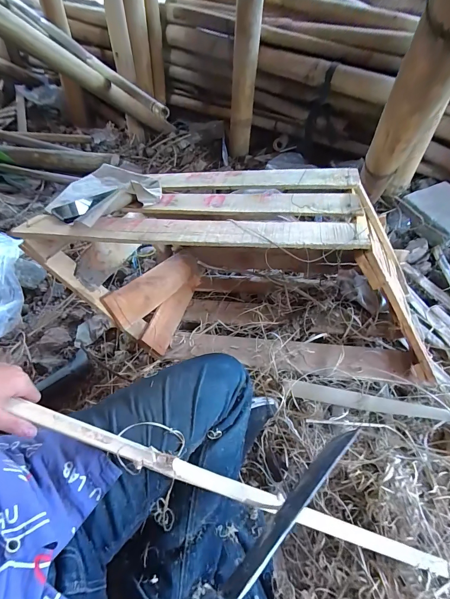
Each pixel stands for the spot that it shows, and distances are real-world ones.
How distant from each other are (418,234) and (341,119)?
0.540 metres

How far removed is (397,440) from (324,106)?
115.6 centimetres

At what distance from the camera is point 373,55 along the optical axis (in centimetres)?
114.2

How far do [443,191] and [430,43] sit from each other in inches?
33.76

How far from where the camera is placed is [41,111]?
1676mm

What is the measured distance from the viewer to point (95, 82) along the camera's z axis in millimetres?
1079

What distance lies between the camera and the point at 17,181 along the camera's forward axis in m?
1.275

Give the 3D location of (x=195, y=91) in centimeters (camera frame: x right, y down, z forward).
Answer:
(-13.5, -95.8, 141.8)

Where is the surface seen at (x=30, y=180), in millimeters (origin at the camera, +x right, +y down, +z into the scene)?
(-787, -482, 1252)

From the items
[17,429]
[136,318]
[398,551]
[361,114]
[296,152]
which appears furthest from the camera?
[296,152]

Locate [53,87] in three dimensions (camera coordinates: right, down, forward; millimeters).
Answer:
(-955, -1181, 1729)

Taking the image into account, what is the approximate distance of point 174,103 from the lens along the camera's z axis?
144.3 cm

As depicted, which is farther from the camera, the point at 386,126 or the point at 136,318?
the point at 136,318

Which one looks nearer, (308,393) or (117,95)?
(308,393)

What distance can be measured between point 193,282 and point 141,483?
0.523 metres

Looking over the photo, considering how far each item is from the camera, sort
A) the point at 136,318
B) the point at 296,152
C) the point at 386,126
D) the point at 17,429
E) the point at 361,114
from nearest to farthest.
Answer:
the point at 17,429 → the point at 386,126 → the point at 136,318 → the point at 361,114 → the point at 296,152

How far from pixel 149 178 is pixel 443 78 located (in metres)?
0.553

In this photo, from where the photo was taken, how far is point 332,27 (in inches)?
40.25

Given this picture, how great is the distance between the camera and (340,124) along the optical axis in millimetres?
1163

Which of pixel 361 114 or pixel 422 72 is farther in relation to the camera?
pixel 361 114

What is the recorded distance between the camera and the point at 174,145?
1396 millimetres

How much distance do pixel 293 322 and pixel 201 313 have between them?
0.768 feet

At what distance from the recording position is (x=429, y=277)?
0.898m
